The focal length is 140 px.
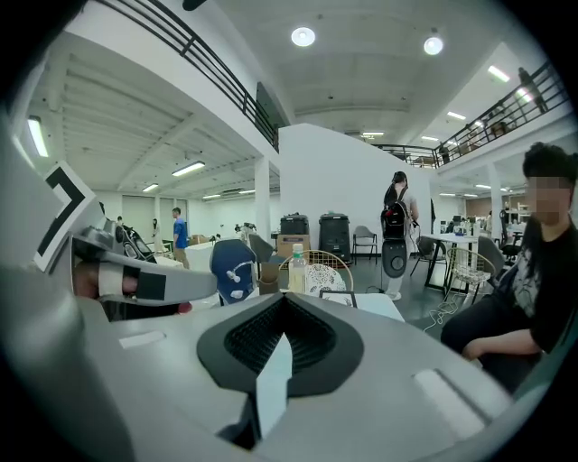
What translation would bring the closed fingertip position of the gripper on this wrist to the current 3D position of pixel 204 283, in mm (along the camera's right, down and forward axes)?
(-68, -2, 2)

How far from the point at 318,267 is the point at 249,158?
3.25 meters

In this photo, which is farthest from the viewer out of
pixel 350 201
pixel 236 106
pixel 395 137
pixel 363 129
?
pixel 363 129

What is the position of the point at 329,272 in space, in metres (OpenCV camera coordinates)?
(0.314, 0.337, 0.971)

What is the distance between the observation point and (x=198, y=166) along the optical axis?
2535mm

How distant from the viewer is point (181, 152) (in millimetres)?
2335

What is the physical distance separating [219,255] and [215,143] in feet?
8.03

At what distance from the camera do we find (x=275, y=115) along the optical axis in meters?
4.33

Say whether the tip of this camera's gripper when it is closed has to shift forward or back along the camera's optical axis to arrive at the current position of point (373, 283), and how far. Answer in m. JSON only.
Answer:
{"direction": "forward", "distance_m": 1.705}

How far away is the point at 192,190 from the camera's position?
4.72m

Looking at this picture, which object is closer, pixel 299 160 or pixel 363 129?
pixel 299 160

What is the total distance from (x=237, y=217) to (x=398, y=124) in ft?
23.68

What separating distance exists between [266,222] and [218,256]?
1765 millimetres

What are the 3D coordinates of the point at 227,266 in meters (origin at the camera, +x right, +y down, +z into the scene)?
(-0.486, 0.314, 1.036)

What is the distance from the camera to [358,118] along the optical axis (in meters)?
4.46

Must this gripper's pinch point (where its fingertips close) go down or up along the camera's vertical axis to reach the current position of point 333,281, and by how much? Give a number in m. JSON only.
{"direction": "down", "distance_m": 0.334}

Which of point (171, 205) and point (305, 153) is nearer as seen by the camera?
point (305, 153)

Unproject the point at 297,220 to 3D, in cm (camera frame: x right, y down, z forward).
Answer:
(20.4, -14.4, 267.2)

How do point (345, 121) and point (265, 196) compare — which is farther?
point (345, 121)

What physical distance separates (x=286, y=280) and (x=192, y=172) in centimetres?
411.3

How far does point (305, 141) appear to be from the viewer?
317.4 centimetres

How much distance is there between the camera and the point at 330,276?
3.115ft

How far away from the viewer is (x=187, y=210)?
16.641ft

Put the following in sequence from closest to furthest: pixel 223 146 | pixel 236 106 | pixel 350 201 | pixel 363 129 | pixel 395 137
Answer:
1. pixel 236 106
2. pixel 223 146
3. pixel 350 201
4. pixel 395 137
5. pixel 363 129

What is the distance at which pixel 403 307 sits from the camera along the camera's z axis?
46.32 inches

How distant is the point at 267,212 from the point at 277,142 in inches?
89.13

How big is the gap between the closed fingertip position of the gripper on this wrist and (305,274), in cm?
44.3
